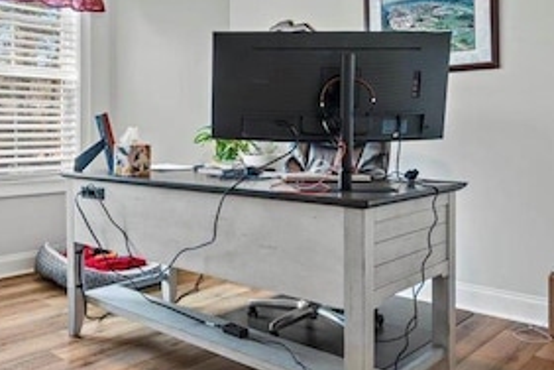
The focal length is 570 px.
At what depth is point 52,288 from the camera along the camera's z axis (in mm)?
3392

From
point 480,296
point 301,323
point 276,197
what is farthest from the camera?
point 480,296

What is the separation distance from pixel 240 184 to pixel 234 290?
60.6 inches

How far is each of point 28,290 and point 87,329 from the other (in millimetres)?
799

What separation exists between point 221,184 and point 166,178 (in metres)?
0.31

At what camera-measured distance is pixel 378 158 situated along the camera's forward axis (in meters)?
2.79

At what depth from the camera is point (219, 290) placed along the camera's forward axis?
347 centimetres

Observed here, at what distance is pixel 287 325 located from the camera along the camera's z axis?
2715 mm

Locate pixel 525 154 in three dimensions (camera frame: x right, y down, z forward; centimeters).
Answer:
(123, -17, 323)

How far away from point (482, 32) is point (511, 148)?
64 cm

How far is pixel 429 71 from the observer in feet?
6.93

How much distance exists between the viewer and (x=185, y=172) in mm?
2565

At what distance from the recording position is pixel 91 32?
3963 mm

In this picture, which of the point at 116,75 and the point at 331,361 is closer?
the point at 331,361

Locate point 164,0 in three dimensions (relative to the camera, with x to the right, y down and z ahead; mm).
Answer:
(-868, -1416, 4194)

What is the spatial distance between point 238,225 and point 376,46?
77 cm

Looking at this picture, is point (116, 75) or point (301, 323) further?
point (116, 75)

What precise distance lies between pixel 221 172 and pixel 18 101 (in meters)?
1.93

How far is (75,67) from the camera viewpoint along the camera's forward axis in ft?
12.8

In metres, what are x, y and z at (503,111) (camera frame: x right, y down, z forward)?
(1.15, -0.40, 3.28)

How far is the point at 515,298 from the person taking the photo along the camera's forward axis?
3313 mm

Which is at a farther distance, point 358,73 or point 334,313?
point 334,313

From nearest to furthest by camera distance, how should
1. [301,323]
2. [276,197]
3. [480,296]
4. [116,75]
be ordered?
[276,197]
[301,323]
[480,296]
[116,75]
